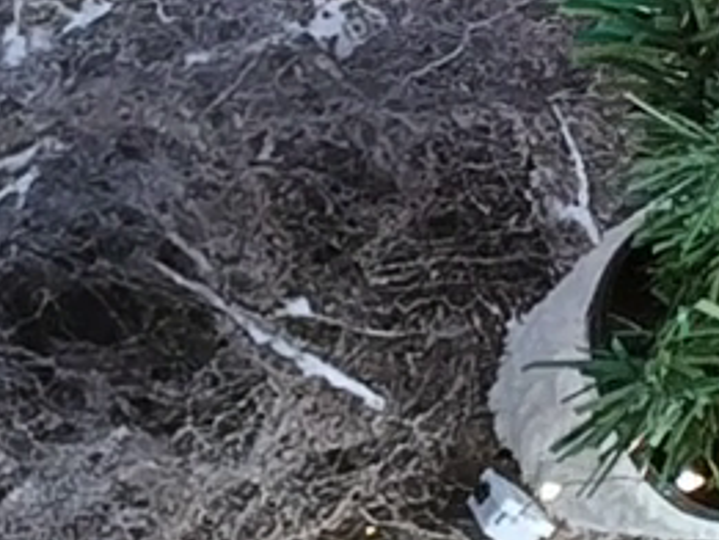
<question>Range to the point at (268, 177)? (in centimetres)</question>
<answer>31.2</answer>
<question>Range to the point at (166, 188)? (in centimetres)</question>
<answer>29.6</answer>
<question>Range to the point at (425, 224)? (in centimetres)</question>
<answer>32.8</answer>
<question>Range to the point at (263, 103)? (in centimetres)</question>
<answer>32.0</answer>
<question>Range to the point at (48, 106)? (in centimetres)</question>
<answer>29.1</answer>
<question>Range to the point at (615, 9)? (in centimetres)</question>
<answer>18.7</answer>
